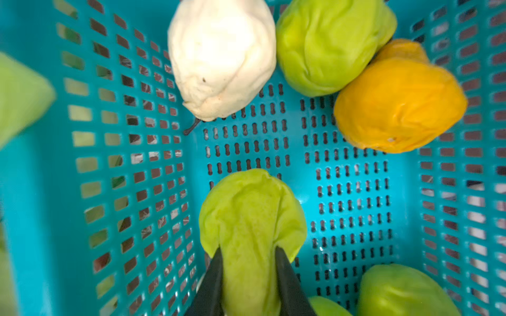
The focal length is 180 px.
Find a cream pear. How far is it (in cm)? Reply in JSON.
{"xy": [222, 59], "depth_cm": 10.0}
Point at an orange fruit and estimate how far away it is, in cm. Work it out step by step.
Pixel: (397, 104)
Edges: (362, 72), (433, 139)
Size in pixels = √((433 − 362)² + (139 − 72)²) = 98 px
True size ≈ 6.1 cm
Distance = focal length × true size ÷ size in pixels = 180 × 6.1 ÷ 98 = 11.2 cm
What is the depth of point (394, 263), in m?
0.159
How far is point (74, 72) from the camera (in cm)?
7.7
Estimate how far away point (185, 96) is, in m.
0.124
